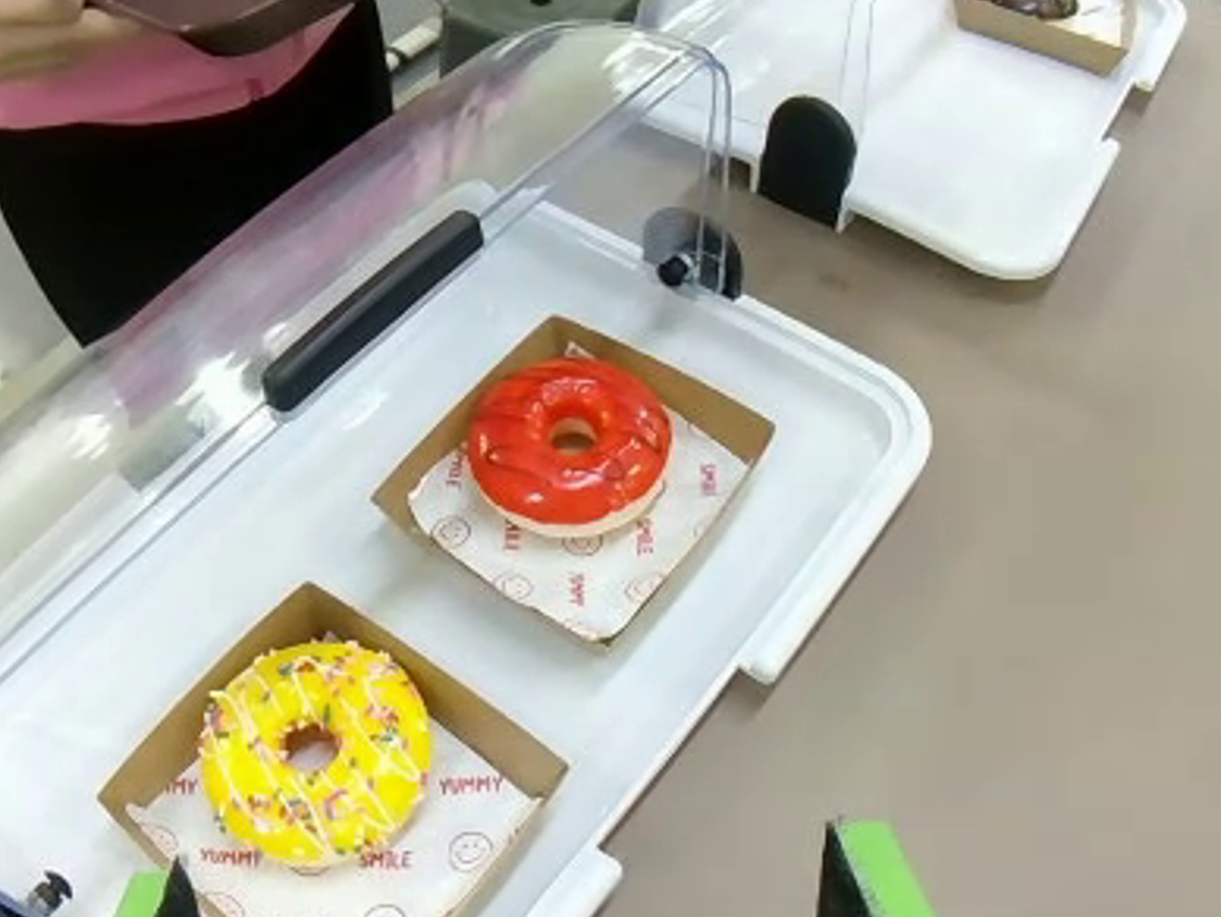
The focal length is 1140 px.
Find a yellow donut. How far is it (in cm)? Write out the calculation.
Location: (337, 692)
Edge pixels: (199, 753), (428, 753)
Size in the image = 428 - 199 = 229 px
Physical size ~ 9.1 cm
Depth = focal length * physical size / size in the image = 1140 * 9.1 / 229 = 45.3 cm
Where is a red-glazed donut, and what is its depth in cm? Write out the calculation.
Location: (566, 441)
Edge pixels: (469, 445), (670, 445)
Size in the image = 670 - 469 = 201 px
Physical size ~ 9.0 cm
Depth = focal length * physical size / size in the image = 1140 * 9.0 / 201 = 51.0 cm
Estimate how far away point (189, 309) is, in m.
0.37
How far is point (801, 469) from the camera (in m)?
0.53
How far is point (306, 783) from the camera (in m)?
0.43
